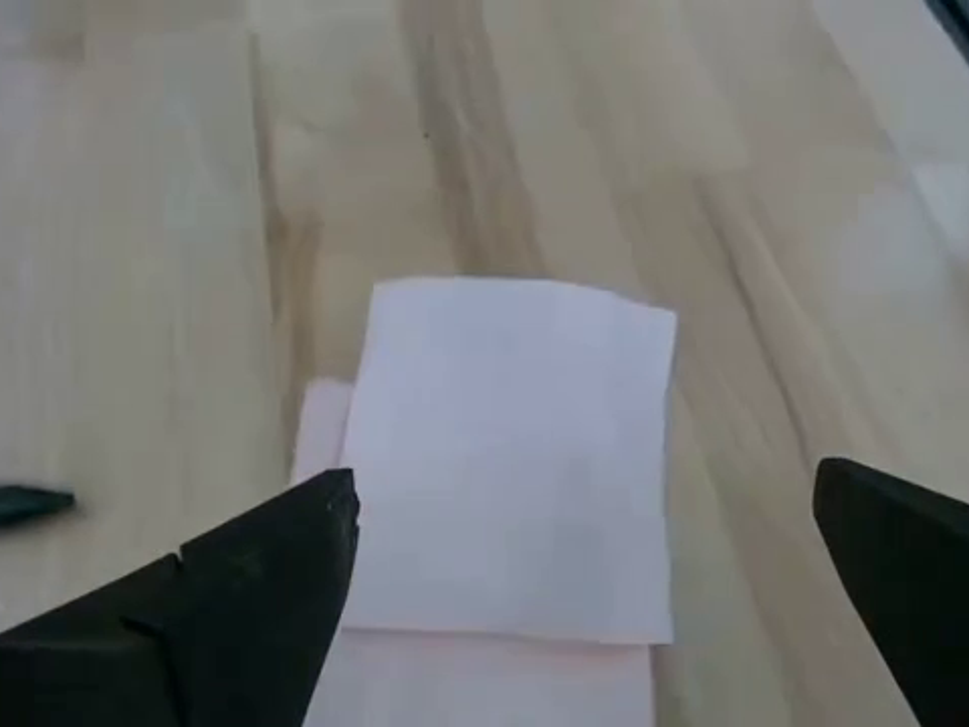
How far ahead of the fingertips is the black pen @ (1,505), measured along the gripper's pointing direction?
1.7 cm
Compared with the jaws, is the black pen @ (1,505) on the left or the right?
left
